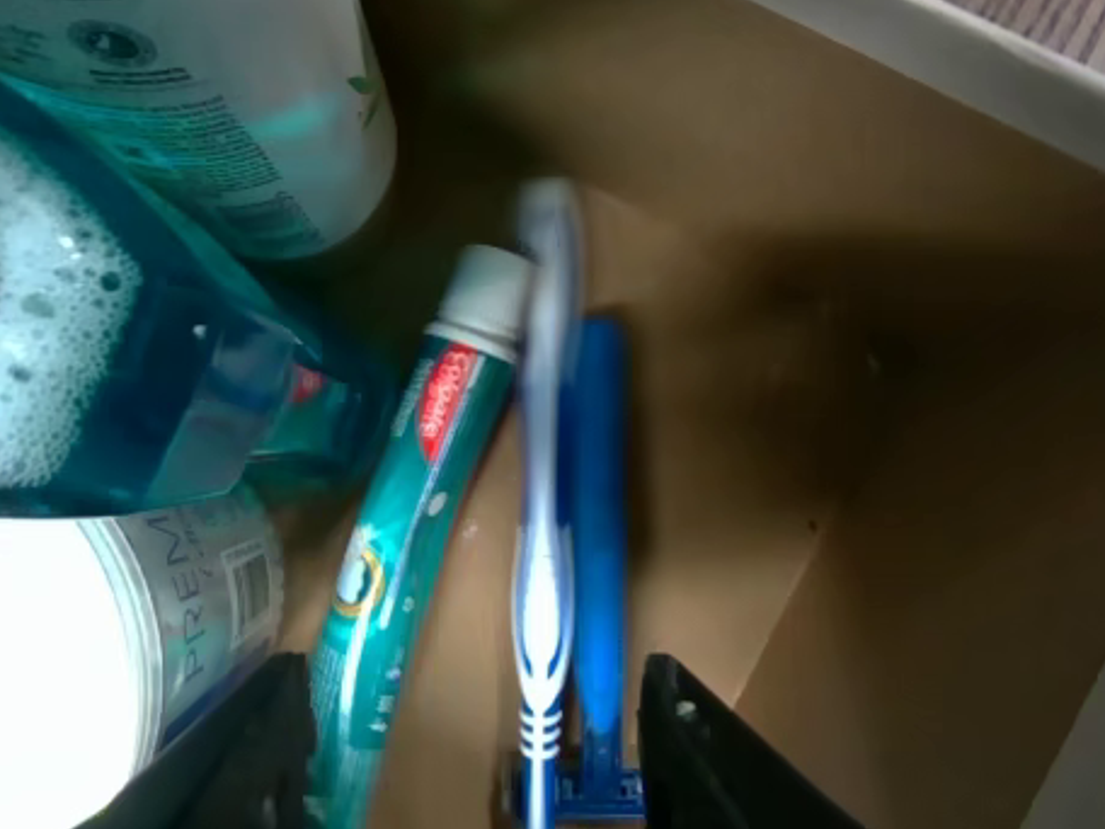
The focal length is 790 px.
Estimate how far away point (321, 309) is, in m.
0.189
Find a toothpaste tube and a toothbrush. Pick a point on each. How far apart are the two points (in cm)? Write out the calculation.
Toothpaste tube: at (459, 391), depth ≈ 17.0 cm
Toothbrush: at (551, 209), depth ≈ 18.2 cm
Gap in the image plane ≈ 4.7 cm
Depth gap = 18.2 - 17.0 = 1.2 cm
Straight-line distance = sqrt(gap in the image plane^2 + depth gap^2) = sqrt(4.7^2 + 1.2^2) = 4.9 cm
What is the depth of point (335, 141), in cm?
12.8
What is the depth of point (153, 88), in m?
0.094
